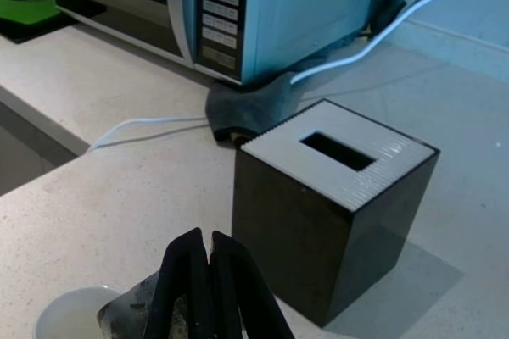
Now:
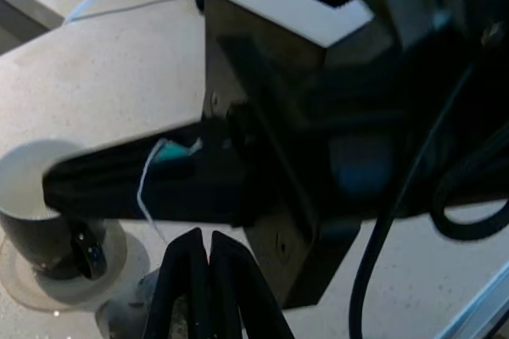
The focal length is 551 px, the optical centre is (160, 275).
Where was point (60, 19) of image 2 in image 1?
[84, 145]
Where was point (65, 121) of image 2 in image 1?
[94, 251]
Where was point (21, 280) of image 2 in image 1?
out of view
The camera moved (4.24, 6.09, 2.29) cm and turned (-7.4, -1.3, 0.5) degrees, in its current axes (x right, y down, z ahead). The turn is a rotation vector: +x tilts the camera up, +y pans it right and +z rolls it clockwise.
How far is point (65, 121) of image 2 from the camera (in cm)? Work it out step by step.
In image 1: (94, 251)
Lens distortion: small
Corrected for the turn = (94, 251) rotated by (7.4, 1.3, -0.5) degrees = (105, 180)
Disparity in y = 180 - 121 = 59 px
Pixels from centre = 180 - 275 = -95 px
Depth = (focal length * move down - pixels from centre * move ahead) / disparity = (551 * 6.09 - (-95) * 2.29) / 59 = (3355.59 - (-217.55)) / 59 = 3573.14 / 59 = 60.6 cm
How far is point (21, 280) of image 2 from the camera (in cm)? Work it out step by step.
In image 1: out of view, so can't triangulate
Depth ~ 48.6 cm
